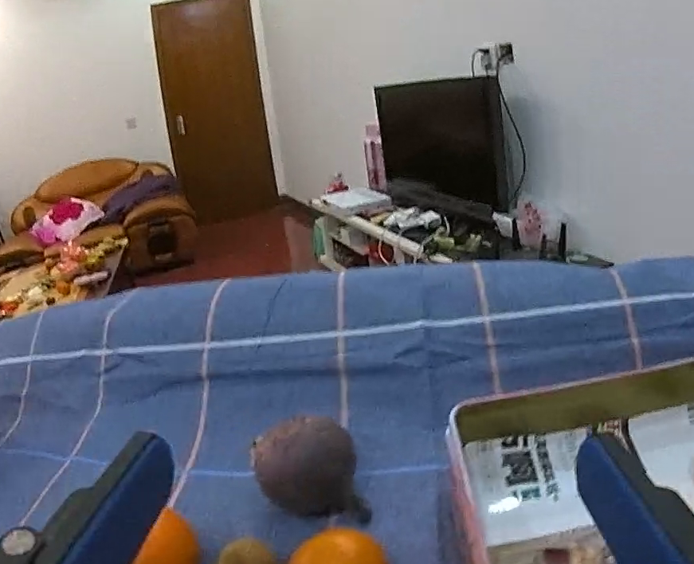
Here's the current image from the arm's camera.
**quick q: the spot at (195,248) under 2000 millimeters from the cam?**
no

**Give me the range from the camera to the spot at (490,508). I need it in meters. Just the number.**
0.200

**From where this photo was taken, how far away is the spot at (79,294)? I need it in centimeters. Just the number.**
163.8

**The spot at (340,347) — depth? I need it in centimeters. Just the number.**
29.3

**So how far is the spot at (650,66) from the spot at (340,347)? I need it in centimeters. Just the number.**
117.5

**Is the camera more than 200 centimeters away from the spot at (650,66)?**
no

